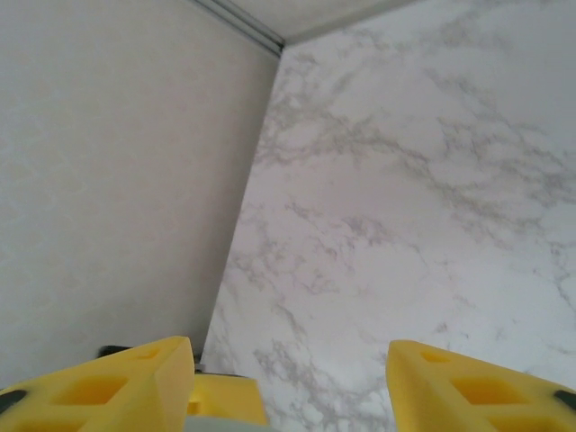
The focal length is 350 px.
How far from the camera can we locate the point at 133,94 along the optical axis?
2.096ft

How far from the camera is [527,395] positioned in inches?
2.43

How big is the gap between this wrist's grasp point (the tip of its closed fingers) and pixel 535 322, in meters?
0.33

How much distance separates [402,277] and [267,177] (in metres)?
0.35

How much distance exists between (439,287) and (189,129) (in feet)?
1.82

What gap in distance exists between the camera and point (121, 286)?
26.22 inches

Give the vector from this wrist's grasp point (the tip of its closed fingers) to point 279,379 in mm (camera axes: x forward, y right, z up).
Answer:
(460, -17, -222)

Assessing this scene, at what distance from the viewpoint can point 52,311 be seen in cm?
59.7

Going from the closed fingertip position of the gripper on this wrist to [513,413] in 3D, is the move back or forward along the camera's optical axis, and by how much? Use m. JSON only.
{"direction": "back", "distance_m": 0.037}

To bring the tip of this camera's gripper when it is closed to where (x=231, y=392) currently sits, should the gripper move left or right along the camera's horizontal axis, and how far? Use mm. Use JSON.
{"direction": "left", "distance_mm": 24}

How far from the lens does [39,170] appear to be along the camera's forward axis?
1.831 ft

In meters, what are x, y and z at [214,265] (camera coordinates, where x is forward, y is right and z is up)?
(0.796, -0.169, -0.111)

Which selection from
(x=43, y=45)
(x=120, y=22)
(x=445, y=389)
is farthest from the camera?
(x=120, y=22)

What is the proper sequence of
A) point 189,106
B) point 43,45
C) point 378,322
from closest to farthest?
point 378,322, point 43,45, point 189,106

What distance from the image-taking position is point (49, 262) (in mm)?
582

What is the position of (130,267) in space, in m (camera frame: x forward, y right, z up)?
(0.673, -0.305, -0.100)

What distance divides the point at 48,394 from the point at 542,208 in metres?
0.40

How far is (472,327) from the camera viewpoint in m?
0.36

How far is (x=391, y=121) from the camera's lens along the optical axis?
497 mm

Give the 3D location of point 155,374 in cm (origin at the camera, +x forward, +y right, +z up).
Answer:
(6.9, -2.7, -3.2)

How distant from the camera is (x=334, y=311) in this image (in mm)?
502

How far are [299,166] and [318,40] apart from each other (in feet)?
0.83

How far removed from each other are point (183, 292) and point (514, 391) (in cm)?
75.4

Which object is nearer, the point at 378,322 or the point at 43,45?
the point at 378,322

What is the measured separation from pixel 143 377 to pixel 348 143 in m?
0.52

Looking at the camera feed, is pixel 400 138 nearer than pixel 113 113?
Yes

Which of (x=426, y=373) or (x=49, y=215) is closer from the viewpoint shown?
(x=426, y=373)
